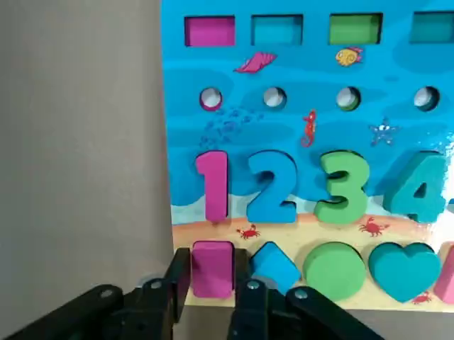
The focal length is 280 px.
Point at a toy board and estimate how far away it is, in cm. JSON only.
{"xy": [309, 122], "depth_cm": 14.2}
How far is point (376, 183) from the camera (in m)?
0.147
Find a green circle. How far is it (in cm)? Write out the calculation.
Pixel: (333, 267)
Edges: (309, 253), (361, 285)
Size in pixels = sqrt((361 - 309)^2 + (285 - 253)^2) = 61 px
Real size: about 3.5 cm
Depth = focal length * real size / size in pixels = 280 * 3.5 / 61 = 16.1 cm
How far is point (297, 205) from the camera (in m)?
0.152
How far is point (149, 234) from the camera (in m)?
0.169
